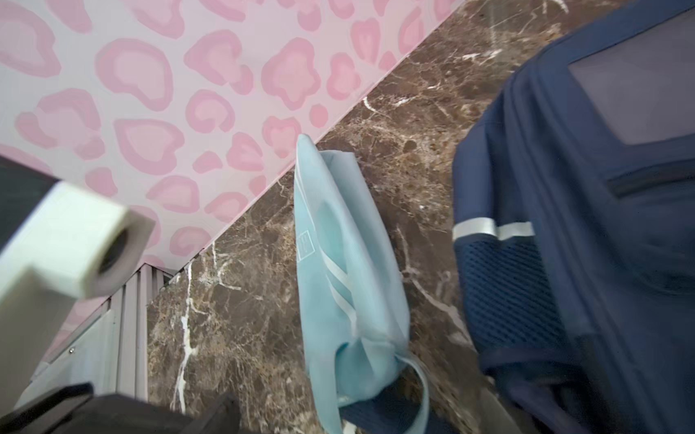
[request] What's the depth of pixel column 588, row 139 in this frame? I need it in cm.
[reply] Its depth is about 13.5 cm.
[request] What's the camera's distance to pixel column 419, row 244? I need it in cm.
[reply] The camera is 23.3 cm from pixel column 419, row 244.
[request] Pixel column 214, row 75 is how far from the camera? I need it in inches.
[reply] Approximately 14.6 in.
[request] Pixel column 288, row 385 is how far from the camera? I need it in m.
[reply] The camera is 0.221 m from pixel column 288, row 385.
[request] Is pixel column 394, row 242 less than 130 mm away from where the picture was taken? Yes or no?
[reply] no
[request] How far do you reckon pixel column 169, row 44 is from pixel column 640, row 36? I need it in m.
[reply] Best guess: 0.427 m.
